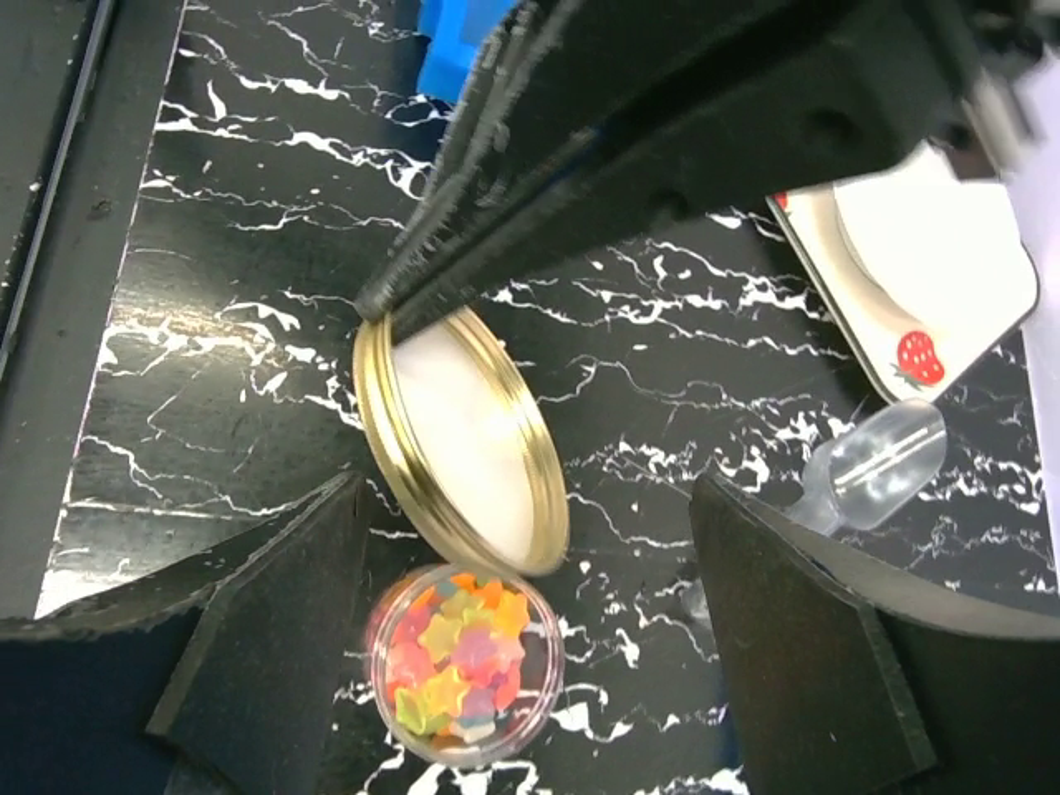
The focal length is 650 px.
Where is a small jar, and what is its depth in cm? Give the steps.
Position in the image: (461, 641)
Opposite edges: (366, 665), (562, 665)
Size in pixels = 562 - 366 = 196 px
True size ~ 8.7 cm
Depth = focal length * true size / size in pixels = 650 * 8.7 / 196 = 28.9 cm
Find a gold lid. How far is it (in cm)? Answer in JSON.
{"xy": [424, 504], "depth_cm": 14.4}
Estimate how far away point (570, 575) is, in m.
0.367
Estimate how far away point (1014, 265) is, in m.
0.571
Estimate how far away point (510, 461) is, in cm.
19.4
